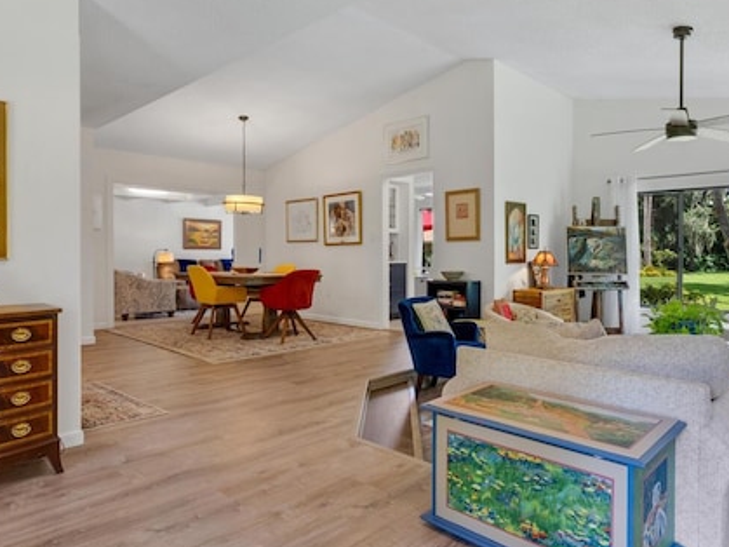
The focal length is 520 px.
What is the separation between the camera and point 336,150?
8.00 meters

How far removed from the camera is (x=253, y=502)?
246 centimetres

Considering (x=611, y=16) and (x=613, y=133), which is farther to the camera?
(x=613, y=133)

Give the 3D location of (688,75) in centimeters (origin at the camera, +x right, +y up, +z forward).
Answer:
(324, 198, 487)

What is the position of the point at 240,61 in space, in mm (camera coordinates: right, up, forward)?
(-1303, 2278, 5752)

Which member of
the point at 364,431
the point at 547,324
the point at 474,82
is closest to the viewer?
the point at 547,324

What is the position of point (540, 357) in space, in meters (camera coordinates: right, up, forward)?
(0.78, -0.37, 2.25)

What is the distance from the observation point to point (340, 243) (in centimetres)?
803

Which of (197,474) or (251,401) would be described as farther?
(251,401)

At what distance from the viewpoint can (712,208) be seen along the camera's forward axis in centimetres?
608

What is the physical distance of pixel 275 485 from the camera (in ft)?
8.63

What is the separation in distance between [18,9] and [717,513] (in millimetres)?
4077

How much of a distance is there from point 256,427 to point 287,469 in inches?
28.6

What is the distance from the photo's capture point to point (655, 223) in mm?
6548

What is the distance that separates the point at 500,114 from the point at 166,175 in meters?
5.29

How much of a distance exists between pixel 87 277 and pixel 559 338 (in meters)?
6.45

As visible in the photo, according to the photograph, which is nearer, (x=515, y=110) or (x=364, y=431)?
(x=364, y=431)

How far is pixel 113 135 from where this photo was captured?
24.6 feet

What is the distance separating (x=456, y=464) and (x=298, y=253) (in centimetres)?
701

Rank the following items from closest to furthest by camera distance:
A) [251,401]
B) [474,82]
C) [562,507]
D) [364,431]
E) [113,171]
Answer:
[562,507]
[364,431]
[251,401]
[474,82]
[113,171]

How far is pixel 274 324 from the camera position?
7031 mm

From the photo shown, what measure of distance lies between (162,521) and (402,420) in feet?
5.66

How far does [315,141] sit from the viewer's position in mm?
8319
